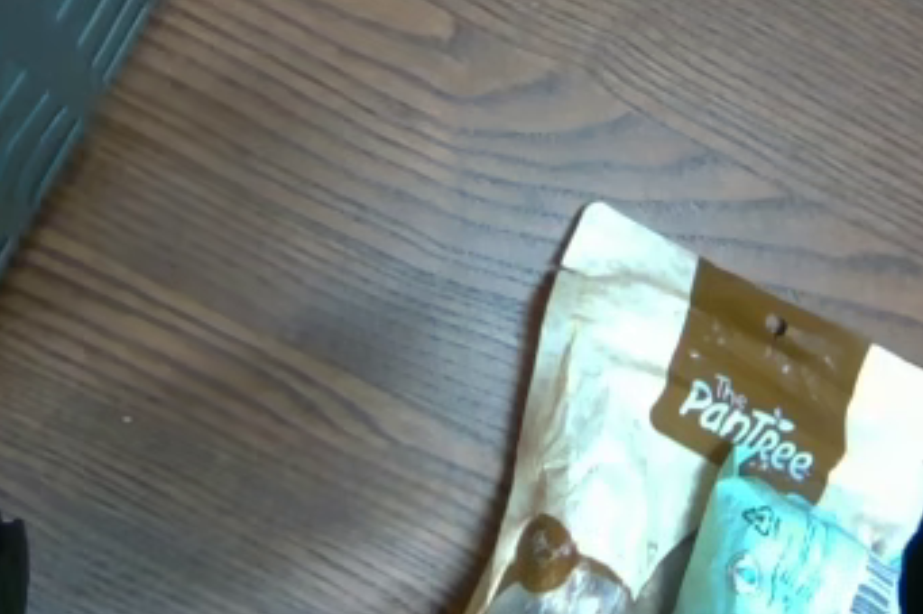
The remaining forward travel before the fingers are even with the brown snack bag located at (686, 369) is 163 millimetres.
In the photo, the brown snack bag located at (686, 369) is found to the right of the gripper.
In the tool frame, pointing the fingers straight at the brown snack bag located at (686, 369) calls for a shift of 80 millimetres right and 89 millimetres down.
